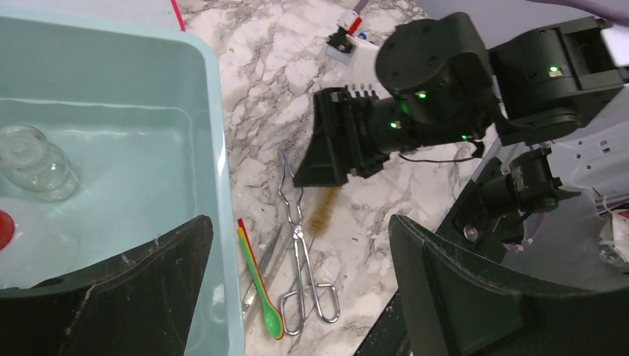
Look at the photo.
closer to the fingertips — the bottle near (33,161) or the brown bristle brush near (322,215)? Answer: bottle
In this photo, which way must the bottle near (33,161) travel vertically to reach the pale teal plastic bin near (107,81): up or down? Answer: up
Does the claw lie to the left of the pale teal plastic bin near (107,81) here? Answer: nope
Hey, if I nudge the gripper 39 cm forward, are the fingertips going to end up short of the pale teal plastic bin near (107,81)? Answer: nope
